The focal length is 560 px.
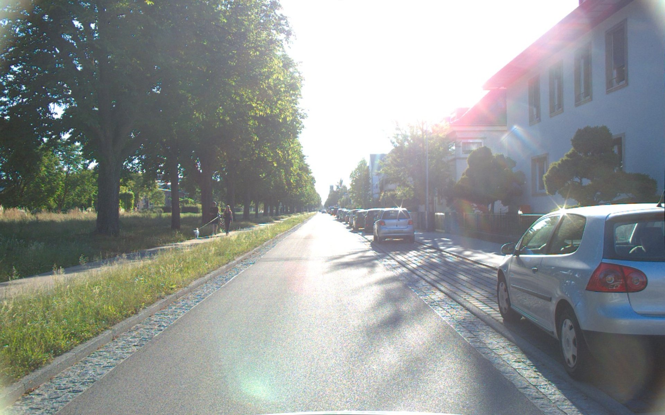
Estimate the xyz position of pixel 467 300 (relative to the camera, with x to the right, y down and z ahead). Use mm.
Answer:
(2115, 1504, 9153)

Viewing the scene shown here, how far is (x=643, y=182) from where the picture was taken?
49.7 feet

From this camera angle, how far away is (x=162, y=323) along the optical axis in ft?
24.4

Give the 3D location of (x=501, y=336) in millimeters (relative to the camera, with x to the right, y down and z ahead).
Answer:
(1975, 1530, 6762)

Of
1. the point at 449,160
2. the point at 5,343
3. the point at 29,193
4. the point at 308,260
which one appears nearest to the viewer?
the point at 5,343

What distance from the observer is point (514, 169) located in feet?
93.5

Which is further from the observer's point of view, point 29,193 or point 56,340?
point 29,193

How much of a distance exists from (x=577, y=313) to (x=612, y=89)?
16.0 metres

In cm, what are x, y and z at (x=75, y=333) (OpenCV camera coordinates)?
(-296, 139, 629)

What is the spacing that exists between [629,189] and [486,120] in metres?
26.5

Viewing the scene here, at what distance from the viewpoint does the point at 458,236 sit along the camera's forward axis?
90.9 ft

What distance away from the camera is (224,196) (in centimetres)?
6272

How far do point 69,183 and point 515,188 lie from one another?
201 ft

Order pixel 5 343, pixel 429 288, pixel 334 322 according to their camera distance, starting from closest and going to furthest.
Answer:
pixel 5 343, pixel 334 322, pixel 429 288

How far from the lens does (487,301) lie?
9.05m

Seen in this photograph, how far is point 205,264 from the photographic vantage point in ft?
45.9

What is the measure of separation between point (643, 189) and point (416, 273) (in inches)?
268

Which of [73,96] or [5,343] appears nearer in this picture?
[5,343]

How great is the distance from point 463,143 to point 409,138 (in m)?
4.11

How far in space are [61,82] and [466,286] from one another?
16.3 m

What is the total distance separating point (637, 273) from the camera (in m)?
4.52

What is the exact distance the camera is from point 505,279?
7683 mm

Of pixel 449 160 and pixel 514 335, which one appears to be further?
pixel 449 160
